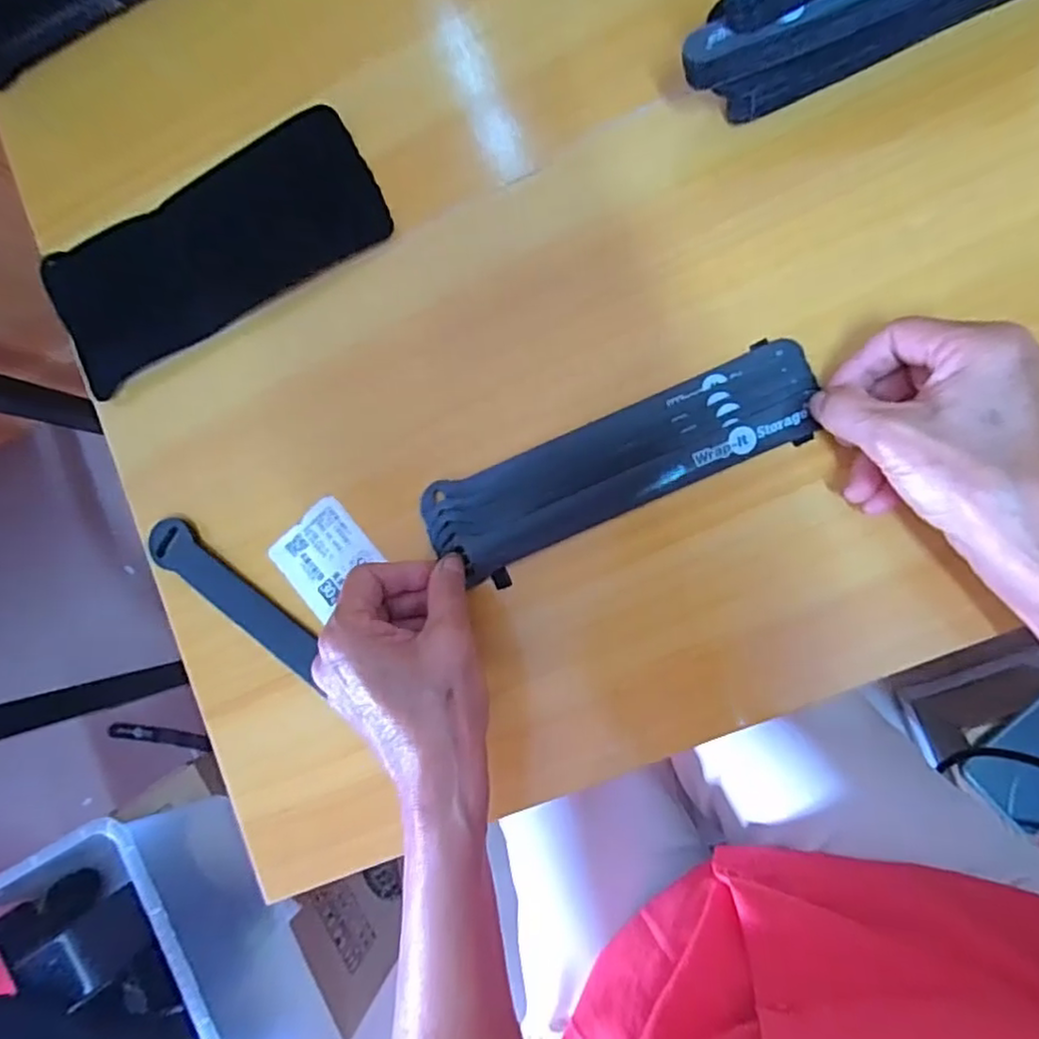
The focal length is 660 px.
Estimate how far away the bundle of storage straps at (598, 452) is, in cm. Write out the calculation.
Endpoints: (432, 550), (817, 386)
Real size ≈ 20.6 cm
Size in pixels = √((817 - 432)² + (550 - 386)²) = 418 px
Distance from the camera = focal length · real size / size in pixels = 660 · 20.6 / 418 = 32.5 cm
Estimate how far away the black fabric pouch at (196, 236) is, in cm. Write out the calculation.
Endpoints: (67, 333), (367, 164)
Real size ≈ 19.1 cm
Size in pixels = √((367 - 67)² + (333 - 164)²) = 344 px
Distance from the camera = focal length · real size / size in pixels = 660 · 19.1 / 344 = 36.6 cm
